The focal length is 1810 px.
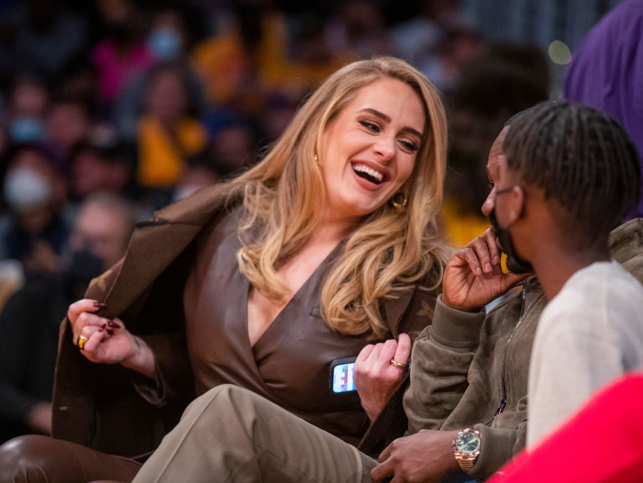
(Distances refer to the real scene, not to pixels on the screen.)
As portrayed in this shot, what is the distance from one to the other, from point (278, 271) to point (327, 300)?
361 millimetres

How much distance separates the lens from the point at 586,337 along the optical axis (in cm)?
278

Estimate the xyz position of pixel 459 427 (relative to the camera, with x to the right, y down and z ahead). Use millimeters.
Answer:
(311, 421, 4105)

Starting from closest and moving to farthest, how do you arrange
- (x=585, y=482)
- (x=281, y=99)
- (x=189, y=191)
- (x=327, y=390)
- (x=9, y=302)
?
1. (x=585, y=482)
2. (x=327, y=390)
3. (x=9, y=302)
4. (x=189, y=191)
5. (x=281, y=99)

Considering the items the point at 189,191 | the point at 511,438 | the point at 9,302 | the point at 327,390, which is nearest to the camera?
the point at 511,438

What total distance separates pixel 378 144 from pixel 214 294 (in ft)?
2.14

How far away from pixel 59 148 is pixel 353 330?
674cm

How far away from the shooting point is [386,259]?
5.25 meters

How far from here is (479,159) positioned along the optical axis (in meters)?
7.62

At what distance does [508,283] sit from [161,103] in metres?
7.21

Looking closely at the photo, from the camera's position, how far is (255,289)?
529 cm

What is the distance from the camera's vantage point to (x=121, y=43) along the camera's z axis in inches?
514

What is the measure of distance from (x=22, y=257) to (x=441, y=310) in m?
5.48

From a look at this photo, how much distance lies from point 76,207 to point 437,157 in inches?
201

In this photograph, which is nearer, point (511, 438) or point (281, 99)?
point (511, 438)

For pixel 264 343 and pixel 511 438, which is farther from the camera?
pixel 264 343

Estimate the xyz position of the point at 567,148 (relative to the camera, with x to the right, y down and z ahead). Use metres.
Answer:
(0.43, -0.16, 3.16)

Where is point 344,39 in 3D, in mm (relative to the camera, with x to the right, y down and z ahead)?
(162, -1449, 13055)

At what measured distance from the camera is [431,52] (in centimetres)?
1254

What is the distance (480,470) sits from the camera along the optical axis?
366cm

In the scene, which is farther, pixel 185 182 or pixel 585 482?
pixel 185 182

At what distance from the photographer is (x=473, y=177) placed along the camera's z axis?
7562 mm

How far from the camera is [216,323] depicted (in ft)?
17.1
